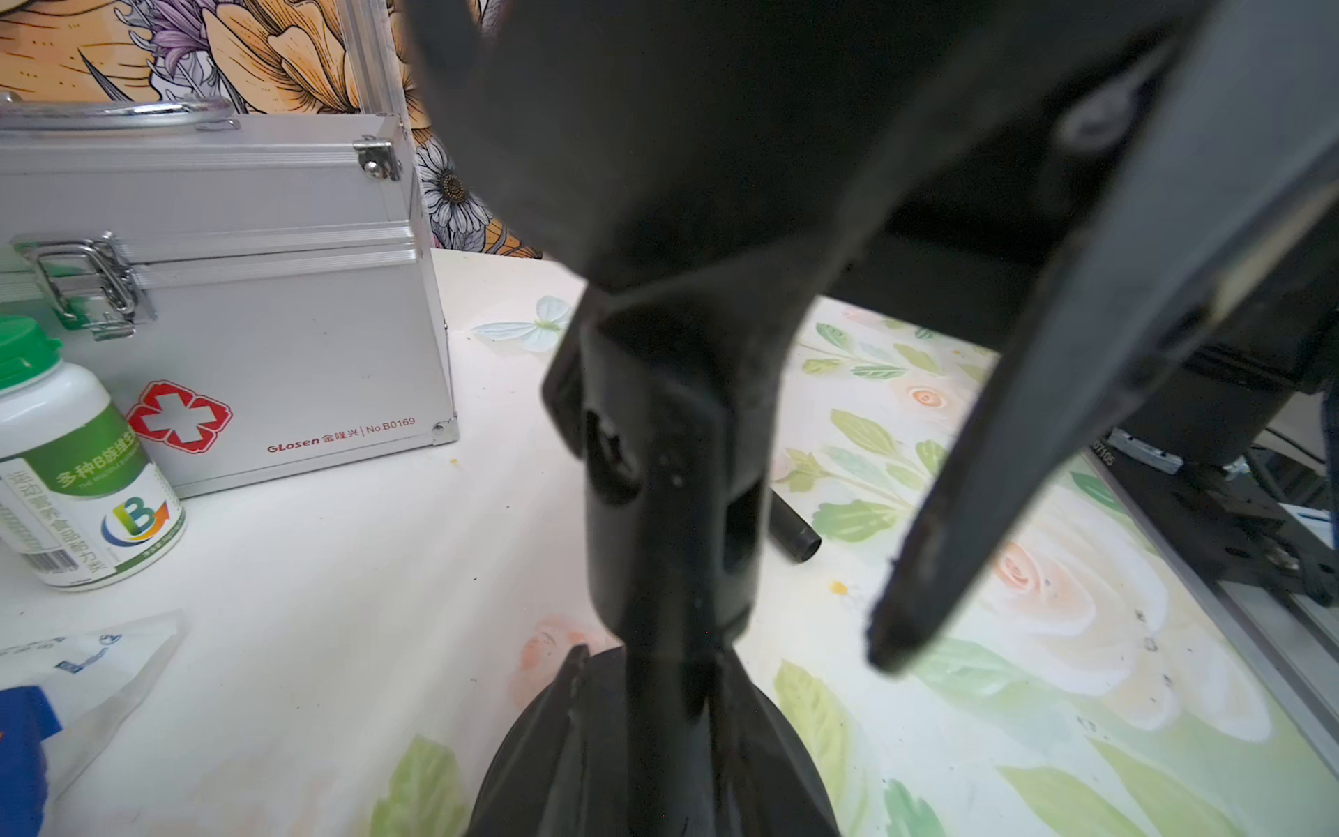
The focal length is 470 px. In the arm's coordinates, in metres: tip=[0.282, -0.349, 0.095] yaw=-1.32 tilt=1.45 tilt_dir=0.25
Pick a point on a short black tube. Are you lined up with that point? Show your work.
Short black tube: pixel (793, 533)
Spot straight below the gripper: below the picture
Offset right in the picture ≈ 0.075 m
Offset up in the picture ≈ 0.114 m
Picture right, in the arm's axes = (cos(yaw), sin(yaw)) = (cos(-1.32), sin(-1.32)) = (0.248, -0.969)
Picture up, in the arm's axes = (-sin(yaw), cos(yaw)) = (0.969, 0.248)
Move = offset right * picture right + offset up * picture up = 0.075 * (0.248, -0.969) + 0.114 * (0.969, 0.248) = (0.129, -0.044) m
Target = tip + move = (0.282, -0.349) + (0.129, -0.044) = (0.411, -0.393) m
Distance to move = sqrt(0.129^2 + (-0.044)^2) = 0.136 m
Lined up (within 0.02 m)? 0.136 >= 0.02, so no
